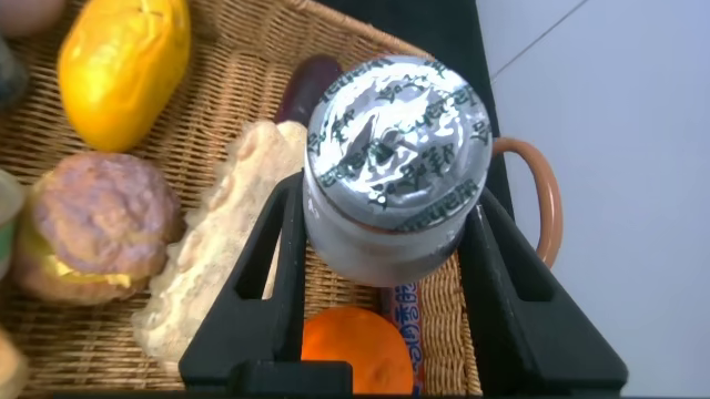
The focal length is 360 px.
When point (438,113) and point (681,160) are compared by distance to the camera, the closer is point (438,113).
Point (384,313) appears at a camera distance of 25.6 cm.
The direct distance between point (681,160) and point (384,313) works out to 25.3 cm.
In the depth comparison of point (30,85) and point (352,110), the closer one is point (352,110).
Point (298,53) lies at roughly 30.9 cm from the camera.
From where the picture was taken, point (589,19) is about 35.1 cm away.
